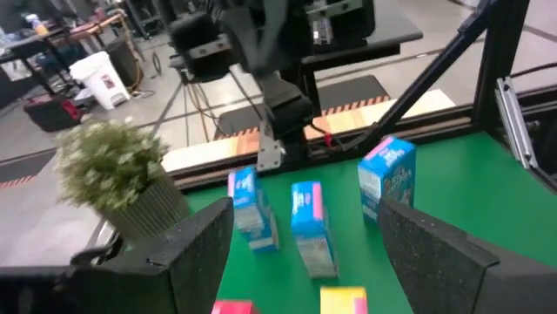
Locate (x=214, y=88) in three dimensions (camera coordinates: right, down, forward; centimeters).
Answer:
(-78.7, -84.0, 333.9)

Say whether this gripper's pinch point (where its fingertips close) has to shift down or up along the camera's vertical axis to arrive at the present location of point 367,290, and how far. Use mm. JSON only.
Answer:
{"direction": "down", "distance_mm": 150}

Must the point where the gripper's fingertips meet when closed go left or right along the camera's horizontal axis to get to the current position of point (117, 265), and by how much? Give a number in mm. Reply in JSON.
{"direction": "left", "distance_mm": 44}

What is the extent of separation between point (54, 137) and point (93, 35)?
4.526 feet

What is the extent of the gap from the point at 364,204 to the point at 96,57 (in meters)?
3.952

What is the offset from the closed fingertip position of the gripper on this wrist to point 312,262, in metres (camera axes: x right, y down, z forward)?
(0.031, 0.114, 0.255)

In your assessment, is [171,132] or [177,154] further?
[171,132]

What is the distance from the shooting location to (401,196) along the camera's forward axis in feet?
1.319

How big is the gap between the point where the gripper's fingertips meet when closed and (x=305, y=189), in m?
0.246

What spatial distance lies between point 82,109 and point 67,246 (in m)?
2.284

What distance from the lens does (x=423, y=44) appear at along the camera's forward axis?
2794 millimetres

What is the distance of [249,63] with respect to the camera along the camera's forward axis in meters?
0.248

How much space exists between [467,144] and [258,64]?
17.81 inches

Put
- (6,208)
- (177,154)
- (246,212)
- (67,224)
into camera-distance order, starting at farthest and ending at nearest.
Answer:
(6,208) > (67,224) > (177,154) > (246,212)

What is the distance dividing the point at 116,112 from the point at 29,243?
1917 millimetres

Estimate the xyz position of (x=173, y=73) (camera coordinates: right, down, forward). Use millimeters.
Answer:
(-1556, -1242, 4071)

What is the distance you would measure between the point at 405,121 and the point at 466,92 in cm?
187.1

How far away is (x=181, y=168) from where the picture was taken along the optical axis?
652 millimetres

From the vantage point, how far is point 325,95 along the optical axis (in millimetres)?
2511

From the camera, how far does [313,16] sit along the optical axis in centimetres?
24.6

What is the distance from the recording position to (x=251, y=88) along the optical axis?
9.997 ft

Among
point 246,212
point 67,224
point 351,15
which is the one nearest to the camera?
point 351,15

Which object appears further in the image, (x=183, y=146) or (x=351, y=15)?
(x=183, y=146)

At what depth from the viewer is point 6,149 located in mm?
3351

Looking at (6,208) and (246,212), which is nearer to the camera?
(246,212)

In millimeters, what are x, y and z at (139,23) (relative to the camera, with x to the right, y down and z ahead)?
(-2331, -2232, 4609)

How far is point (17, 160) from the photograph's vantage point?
307.5 cm
